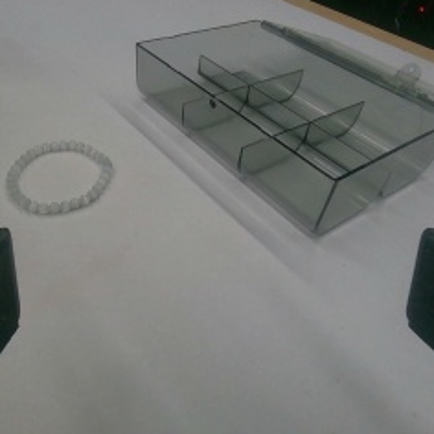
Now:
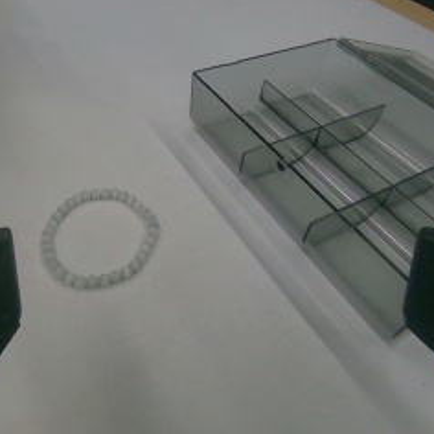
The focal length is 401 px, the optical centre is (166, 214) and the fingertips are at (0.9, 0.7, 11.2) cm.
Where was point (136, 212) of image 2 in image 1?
[92, 159]
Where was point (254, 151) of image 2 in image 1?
[192, 103]
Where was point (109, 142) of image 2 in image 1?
[65, 109]
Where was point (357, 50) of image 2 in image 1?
[277, 27]
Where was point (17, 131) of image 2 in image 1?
out of view
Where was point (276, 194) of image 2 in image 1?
[215, 139]
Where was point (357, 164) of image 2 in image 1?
[286, 116]
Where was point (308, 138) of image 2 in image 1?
[238, 97]
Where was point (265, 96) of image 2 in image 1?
[203, 70]
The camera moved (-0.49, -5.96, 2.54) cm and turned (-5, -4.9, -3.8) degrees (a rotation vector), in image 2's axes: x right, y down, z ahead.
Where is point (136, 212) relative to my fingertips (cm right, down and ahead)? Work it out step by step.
Same point in image 1: (92, 159)
Lens distortion: small
With the camera's turn undone = (92, 159) rotated by (5, 4.9, 3.8) degrees = (131, 120)
Parallax in y = 120 − 212 = -92 px
Pixels from centre = 120 − 214 = -94 px
Depth = (focal length × move down − pixels from centre × move ahead) ÷ parallax = (401 × (-5.96) − (-94) × 2.54) ÷ (-92) = (-2389.96 − (-238.76)) ÷ (-92) = -2151.2 ÷ (-92) = 23.4 cm
Right of the camera = (x − centre x) × depth ÷ focal length = (136 − 166) × 23.4 ÷ 401 = -1.8 cm
Down from the camera = (y − centre y) × depth ÷ focal length = (212 − 214) × 23.4 ÷ 401 = -0.1 cm
Offset = (right, down, depth) − fingertips = (-1.8, -0.1, 23.4) − (0.9, 0.7, 11.2) = (-2.7, -0.8, 12.2) cm
Between the fingers? no
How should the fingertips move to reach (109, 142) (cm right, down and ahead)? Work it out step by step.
Same point in image 1: (65, 109)
Lens distortion: small
With the camera's turn undone = (65, 109) rotated by (5, 4.9, 3.8) degrees = (107, 67)
Parallax in y = 67 − 142 = -75 px
Pixels from centre = 67 − 214 = -147 px
Depth = (focal length × move down − pixels from centre × move ahead) ÷ parallax = (401 × (-5.96) − (-147) × 2.54) ÷ (-75) = (-2389.96 − (-373.38)) ÷ (-75) = -2016.58 ÷ (-75) = 26.9 cm
Right of the camera = (x − centre x) × depth ÷ focal length = (109 − 166) × 26.9 ÷ 401 = -3.8 cm
Down from the camera = (y − centre y) × depth ÷ focal length = (142 − 214) × 26.9 ÷ 401 = -4.8 cm
Offset = (right, down, depth) − fingertips = (-3.8, -4.8, 26.9) − (0.9, 0.7, 11.2) = (-4.7, -5.5, 15.7) cm
Between the fingers? no
